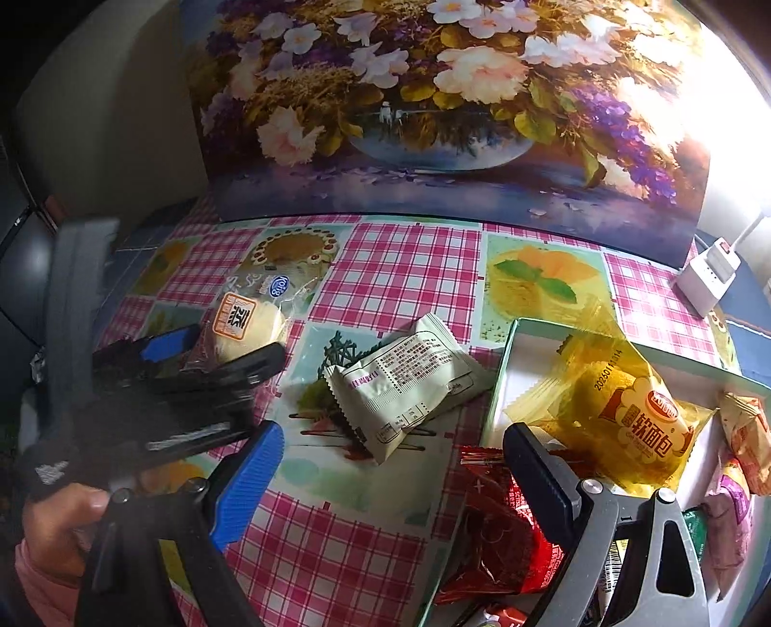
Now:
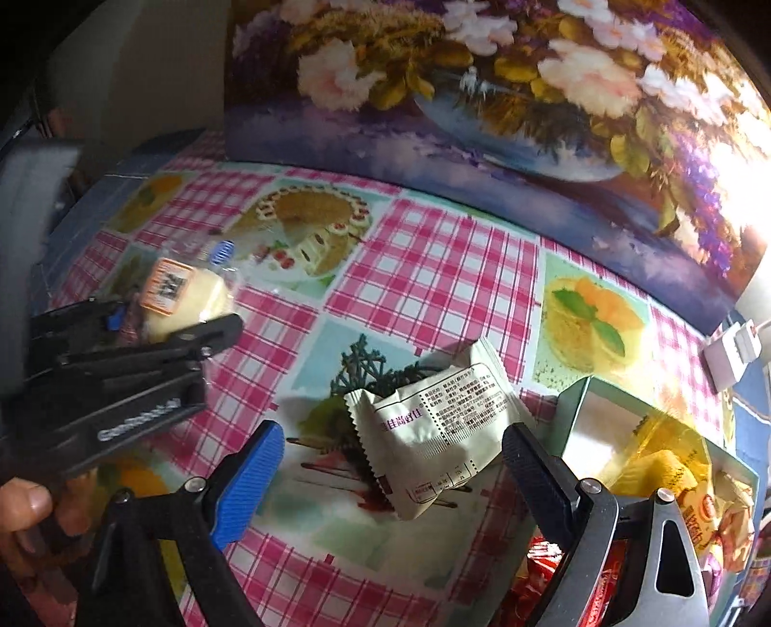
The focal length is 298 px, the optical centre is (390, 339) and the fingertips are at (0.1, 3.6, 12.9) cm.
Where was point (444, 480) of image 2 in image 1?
[400, 420]
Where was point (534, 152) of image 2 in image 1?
[453, 155]
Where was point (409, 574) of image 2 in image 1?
[392, 512]
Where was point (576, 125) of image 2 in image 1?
[480, 119]
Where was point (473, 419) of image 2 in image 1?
[420, 371]
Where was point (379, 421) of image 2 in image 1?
[347, 384]
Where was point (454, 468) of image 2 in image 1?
[408, 410]
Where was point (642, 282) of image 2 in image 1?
[590, 235]
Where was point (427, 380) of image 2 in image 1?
[381, 349]
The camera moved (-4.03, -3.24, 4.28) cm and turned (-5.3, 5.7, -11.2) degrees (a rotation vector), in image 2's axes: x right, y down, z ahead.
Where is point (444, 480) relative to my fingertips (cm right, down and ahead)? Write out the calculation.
Match in image 1: (400, 420)
Lens distortion: too large to triangulate
Depth ≈ 11.6 cm
Right of the camera ≈ 2.3 cm
Down from the camera ≈ 6.0 cm
Offset = (right, down, depth) - fingertips = (2.3, 6.0, 11.6) - (0.1, 3.6, 12.9) = (2.2, 2.4, -1.3) cm
Between the fingers? no
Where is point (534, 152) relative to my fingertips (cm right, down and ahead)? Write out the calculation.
Match in image 1: (453, 155)
Lens distortion: too large to triangulate
Depth ≈ 17.1 cm
Right of the camera ≈ 10.8 cm
Down from the camera ≈ -14.0 cm
Offset = (right, down, depth) - fingertips = (10.8, -14.0, 17.1) - (0.1, 3.6, 12.9) = (10.7, -17.6, 4.2) cm
Between the fingers? no
